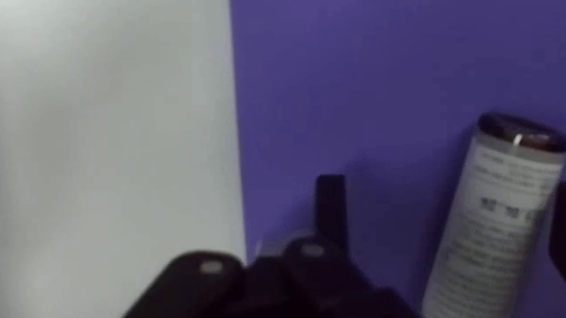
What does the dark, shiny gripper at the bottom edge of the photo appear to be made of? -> Plastic or painted metal
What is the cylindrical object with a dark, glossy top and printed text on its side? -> It appears to be a small vial or bottle with a printed label.
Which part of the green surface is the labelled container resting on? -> The surface beneath the labelled container is purple rather than green, and the container lies on its right-hand side.
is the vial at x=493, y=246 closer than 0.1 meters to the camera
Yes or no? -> no
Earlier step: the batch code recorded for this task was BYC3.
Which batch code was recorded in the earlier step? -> The batch code recorded in the earlier step was BYC3.
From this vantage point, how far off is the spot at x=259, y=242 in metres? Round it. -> 0.19
